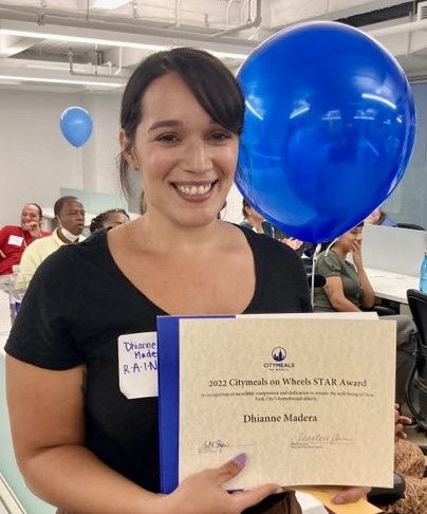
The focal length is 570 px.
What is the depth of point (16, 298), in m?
2.664
